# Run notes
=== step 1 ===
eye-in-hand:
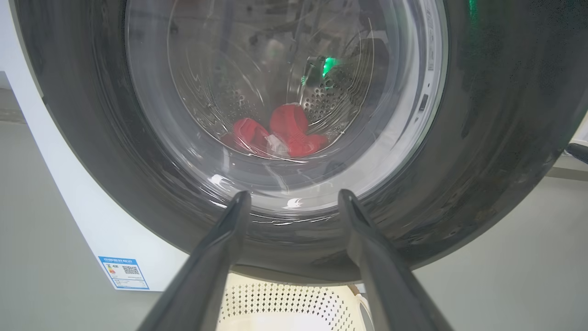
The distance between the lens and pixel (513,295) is 622 millimetres.
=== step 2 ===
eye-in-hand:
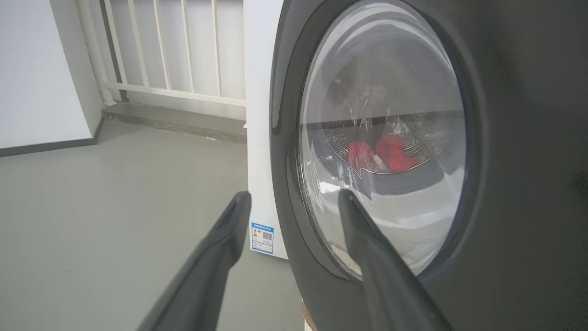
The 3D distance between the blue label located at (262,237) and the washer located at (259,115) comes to 361 millimetres.
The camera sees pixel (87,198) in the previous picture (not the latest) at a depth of 326 millimetres.
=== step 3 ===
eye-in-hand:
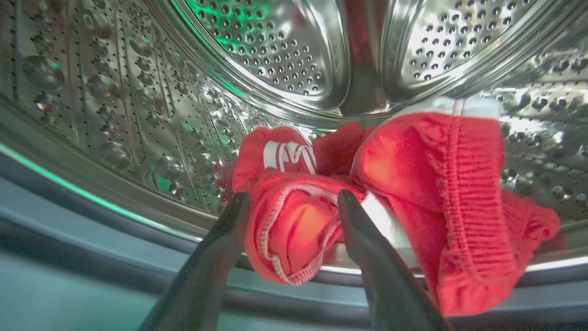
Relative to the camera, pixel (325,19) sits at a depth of 284 millimetres.
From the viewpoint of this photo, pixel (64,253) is 97 millimetres away.
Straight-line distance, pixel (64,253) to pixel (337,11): 347 millimetres.
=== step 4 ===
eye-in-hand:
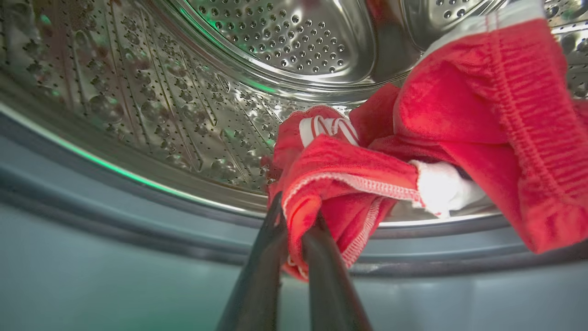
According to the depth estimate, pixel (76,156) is 115 millimetres from the camera.
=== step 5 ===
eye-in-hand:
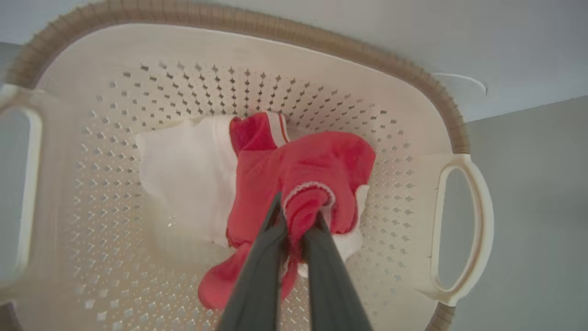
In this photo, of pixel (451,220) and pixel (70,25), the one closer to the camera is pixel (70,25).
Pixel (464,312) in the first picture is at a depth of 564 millimetres.
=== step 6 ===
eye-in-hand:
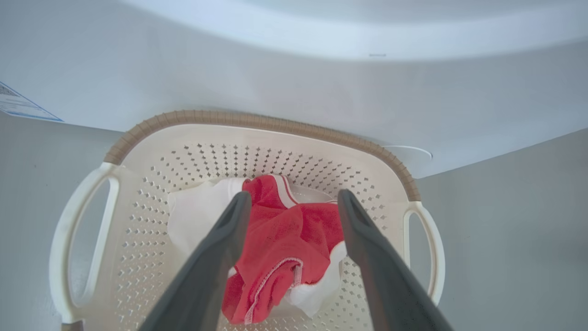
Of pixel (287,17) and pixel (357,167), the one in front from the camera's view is pixel (287,17).
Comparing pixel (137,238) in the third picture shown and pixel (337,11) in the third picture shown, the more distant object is pixel (337,11) in the third picture shown.
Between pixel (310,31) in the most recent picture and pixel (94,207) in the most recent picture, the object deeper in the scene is pixel (94,207) in the most recent picture.
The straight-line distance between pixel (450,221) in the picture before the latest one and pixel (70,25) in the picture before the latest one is 519 millimetres.
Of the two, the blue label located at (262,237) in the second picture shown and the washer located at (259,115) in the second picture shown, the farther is the blue label.
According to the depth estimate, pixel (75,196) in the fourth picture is 110 millimetres from the camera.
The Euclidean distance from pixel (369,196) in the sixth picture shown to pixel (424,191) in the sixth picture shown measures 277 millimetres.
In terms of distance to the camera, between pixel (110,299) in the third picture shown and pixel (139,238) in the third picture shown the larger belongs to pixel (139,238) in the third picture shown.
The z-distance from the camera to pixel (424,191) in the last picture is 452 millimetres.
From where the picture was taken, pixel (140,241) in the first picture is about 383 millimetres away.
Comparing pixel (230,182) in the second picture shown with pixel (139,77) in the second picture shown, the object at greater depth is pixel (139,77) in the second picture shown.
